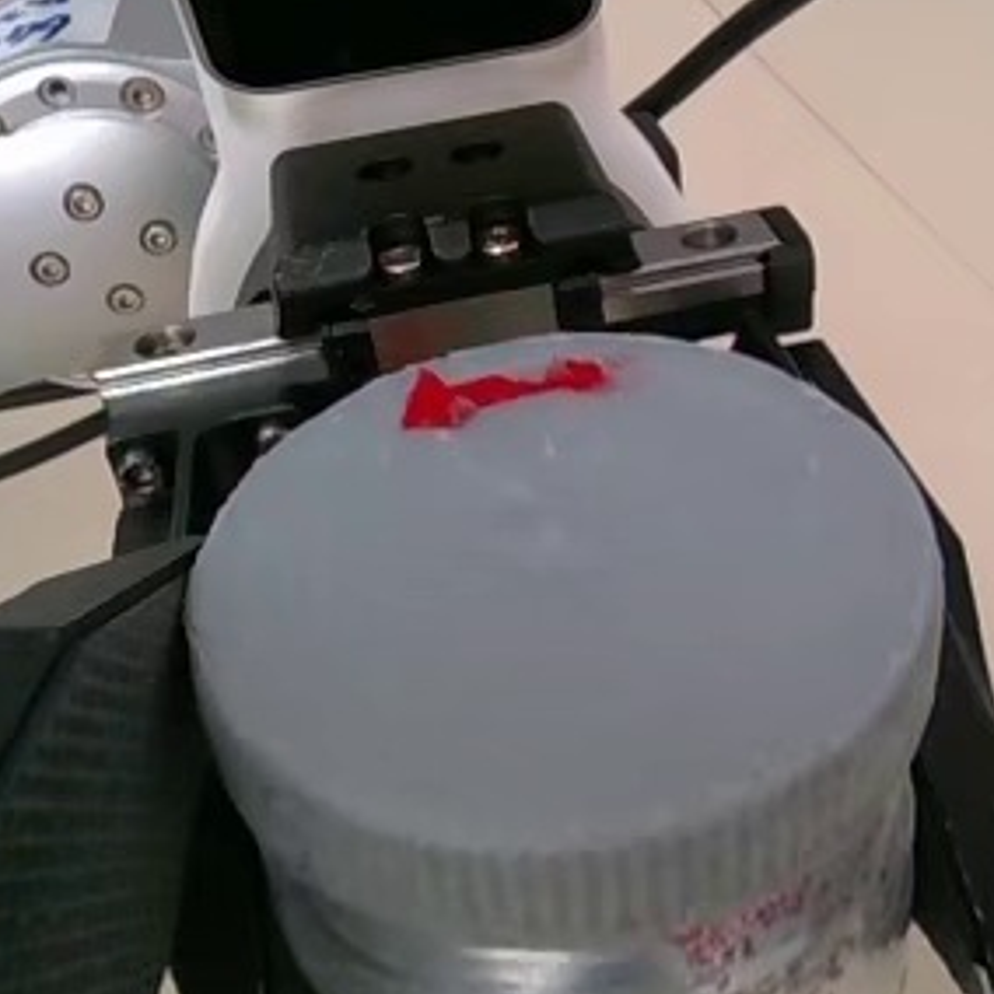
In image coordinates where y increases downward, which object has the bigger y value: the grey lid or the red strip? the grey lid
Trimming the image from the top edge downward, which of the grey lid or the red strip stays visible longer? the grey lid
